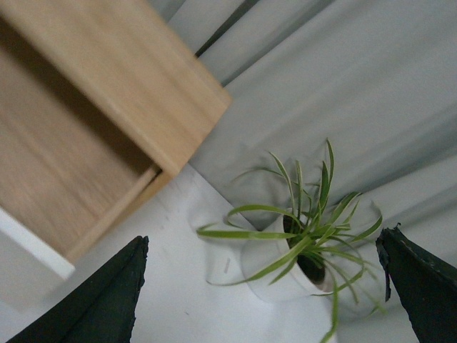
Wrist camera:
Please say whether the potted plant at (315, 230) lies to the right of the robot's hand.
Yep.
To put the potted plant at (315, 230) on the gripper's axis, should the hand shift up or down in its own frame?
down
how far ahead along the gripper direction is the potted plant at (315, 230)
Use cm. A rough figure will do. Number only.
31
